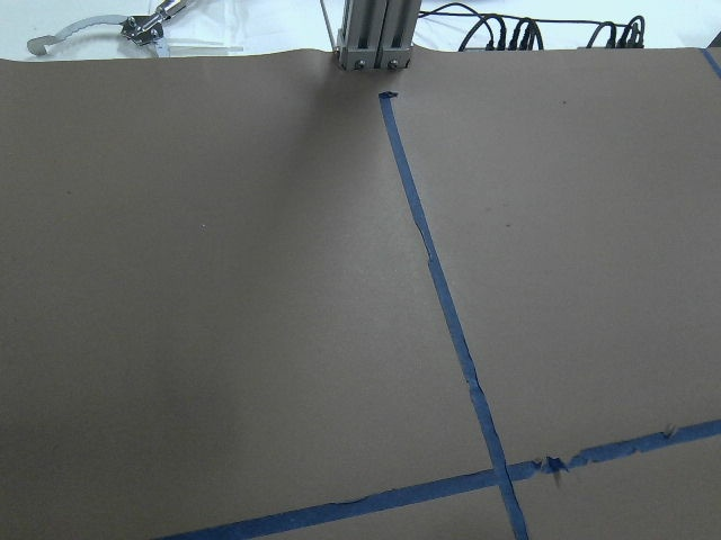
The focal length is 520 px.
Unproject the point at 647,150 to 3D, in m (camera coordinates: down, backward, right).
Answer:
(-0.119, -0.505, 0.276)

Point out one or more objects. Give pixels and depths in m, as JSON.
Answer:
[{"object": "metal post", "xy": [366, 34], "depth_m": 0.464}]

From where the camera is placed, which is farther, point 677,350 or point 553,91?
point 553,91

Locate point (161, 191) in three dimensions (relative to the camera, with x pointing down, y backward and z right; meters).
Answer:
(-0.063, -0.404, -0.154)

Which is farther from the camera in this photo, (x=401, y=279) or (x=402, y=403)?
(x=401, y=279)

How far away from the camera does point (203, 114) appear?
44.9cm

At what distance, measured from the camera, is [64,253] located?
0.368 metres

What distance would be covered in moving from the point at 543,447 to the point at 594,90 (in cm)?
37.6

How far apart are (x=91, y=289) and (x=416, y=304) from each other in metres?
0.227

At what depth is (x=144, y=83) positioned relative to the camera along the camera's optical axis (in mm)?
456

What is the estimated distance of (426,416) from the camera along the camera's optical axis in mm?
348

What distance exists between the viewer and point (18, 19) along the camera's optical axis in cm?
62.0

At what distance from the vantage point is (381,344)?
1.209 feet

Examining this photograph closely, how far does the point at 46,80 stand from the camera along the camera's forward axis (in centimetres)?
44.2

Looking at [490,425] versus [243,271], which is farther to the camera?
[243,271]

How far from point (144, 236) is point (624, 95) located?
485 mm

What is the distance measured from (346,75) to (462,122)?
4.62 inches

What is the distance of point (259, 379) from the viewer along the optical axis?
0.344 metres
